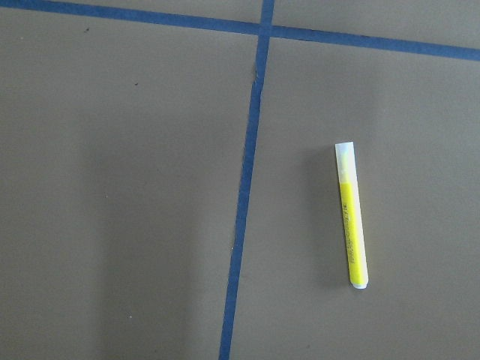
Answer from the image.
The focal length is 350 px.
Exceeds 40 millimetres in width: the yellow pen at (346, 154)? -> Nope
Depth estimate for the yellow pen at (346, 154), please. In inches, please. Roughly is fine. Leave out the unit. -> 12
